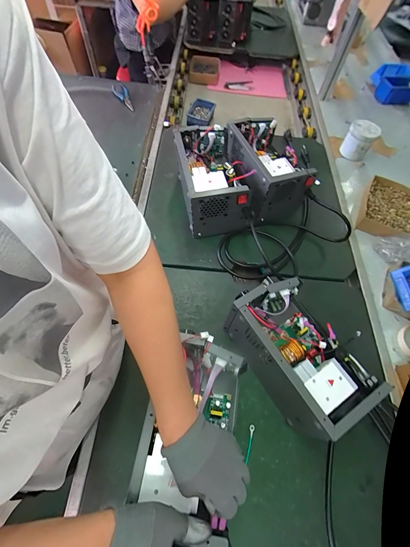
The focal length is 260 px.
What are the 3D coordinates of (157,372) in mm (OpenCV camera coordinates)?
(-58, 122, 319)

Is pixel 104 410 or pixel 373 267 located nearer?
pixel 104 410

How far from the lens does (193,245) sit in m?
0.708

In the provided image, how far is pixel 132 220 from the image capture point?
0.277 metres

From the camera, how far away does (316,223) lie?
80.8cm

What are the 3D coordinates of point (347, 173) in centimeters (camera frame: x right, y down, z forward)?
(52.1, -36.7, 95.1)

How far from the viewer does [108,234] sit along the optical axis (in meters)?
0.257

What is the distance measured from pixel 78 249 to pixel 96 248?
2.0 cm

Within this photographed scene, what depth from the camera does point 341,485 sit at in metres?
0.484

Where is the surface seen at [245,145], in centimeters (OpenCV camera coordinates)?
(10.8, -33.8, 68.7)

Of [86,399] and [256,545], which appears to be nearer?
[86,399]

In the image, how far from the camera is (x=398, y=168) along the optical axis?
0.966 meters

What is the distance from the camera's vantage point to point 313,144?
95.7 cm

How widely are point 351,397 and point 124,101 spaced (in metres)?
1.142

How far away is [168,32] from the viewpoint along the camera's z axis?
132.3 centimetres

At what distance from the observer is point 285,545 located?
16.97 inches

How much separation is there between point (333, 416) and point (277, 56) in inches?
60.70

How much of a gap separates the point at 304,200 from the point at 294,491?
0.680 m

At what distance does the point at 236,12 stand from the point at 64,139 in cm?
140.9

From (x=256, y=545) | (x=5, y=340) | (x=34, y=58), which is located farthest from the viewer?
(x=256, y=545)

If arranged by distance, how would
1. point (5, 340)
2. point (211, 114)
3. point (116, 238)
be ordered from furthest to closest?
point (211, 114), point (116, 238), point (5, 340)

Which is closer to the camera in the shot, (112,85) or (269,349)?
(269,349)

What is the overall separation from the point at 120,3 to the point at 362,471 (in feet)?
5.791
